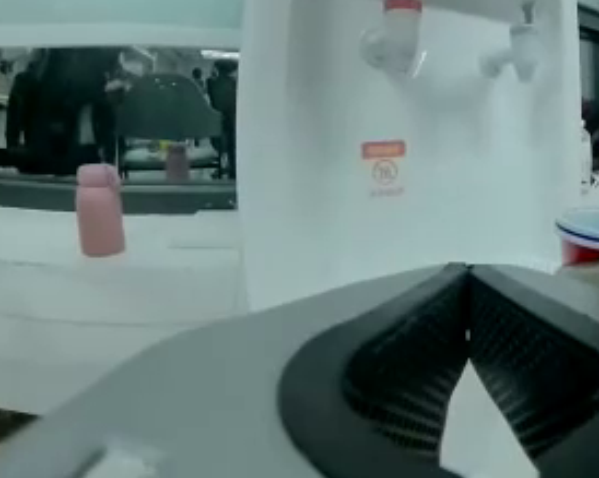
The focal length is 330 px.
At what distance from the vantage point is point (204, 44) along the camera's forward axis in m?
0.760

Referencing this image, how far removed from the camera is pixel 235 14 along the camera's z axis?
743 mm

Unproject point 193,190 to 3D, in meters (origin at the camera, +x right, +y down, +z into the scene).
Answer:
(-0.254, -0.103, 0.854)

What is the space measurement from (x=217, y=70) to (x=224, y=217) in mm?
365

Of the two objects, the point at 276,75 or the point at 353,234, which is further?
the point at 353,234

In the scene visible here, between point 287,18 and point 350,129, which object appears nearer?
point 287,18

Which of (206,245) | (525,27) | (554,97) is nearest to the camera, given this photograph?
(525,27)

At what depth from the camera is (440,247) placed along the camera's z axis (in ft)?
0.835

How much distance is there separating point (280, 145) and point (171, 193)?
73.1 cm

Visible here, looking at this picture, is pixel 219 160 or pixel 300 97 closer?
pixel 300 97

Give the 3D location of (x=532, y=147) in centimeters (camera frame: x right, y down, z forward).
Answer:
(20.4, -7.2, 24.0)

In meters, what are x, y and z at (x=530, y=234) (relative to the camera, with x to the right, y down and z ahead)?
(0.208, 0.010, 0.267)

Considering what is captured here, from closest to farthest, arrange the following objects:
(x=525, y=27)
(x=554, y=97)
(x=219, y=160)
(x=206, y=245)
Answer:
1. (x=525, y=27)
2. (x=554, y=97)
3. (x=206, y=245)
4. (x=219, y=160)

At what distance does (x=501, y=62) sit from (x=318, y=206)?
0.195m

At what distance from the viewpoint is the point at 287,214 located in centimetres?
20.5

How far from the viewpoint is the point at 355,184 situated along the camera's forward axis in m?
0.229

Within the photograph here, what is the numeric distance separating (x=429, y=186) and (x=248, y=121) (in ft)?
0.457

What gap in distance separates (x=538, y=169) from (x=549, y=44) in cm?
12.3

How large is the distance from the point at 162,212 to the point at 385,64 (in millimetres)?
713

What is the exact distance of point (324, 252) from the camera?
9.40 inches

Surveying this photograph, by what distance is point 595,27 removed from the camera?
0.743 m

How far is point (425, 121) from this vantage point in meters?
0.223

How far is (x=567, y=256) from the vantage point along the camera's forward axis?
6.04 inches
